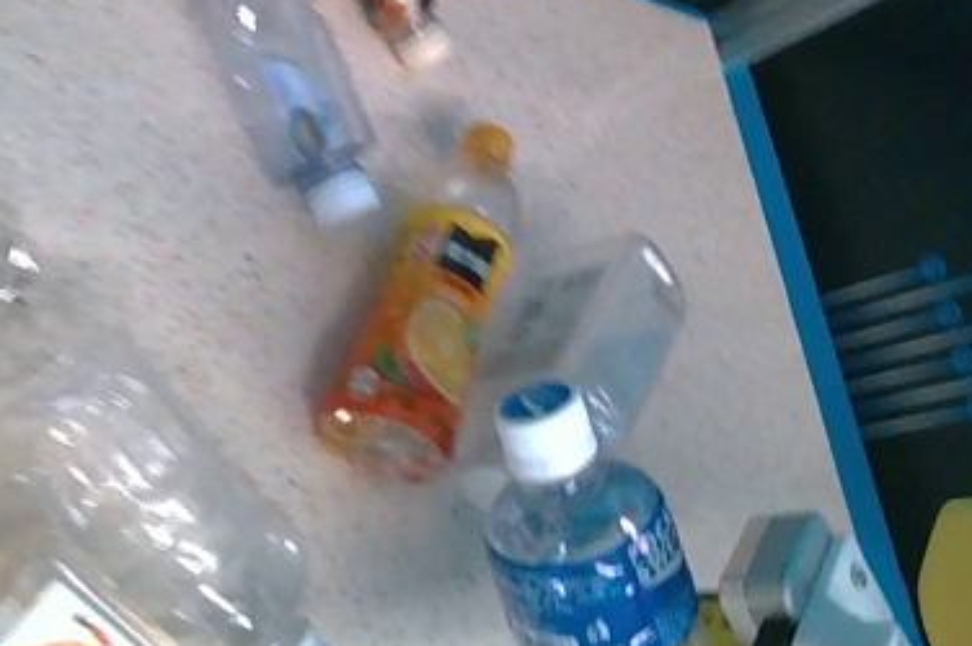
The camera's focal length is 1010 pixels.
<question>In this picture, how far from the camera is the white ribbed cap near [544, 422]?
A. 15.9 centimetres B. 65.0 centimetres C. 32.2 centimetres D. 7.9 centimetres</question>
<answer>C. 32.2 centimetres</answer>
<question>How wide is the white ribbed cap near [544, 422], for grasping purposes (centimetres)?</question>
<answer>2.9 centimetres</answer>
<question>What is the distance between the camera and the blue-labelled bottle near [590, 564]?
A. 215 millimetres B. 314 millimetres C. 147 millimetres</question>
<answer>B. 314 millimetres</answer>
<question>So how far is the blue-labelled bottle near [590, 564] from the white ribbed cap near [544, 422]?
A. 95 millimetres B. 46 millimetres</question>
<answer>B. 46 millimetres</answer>
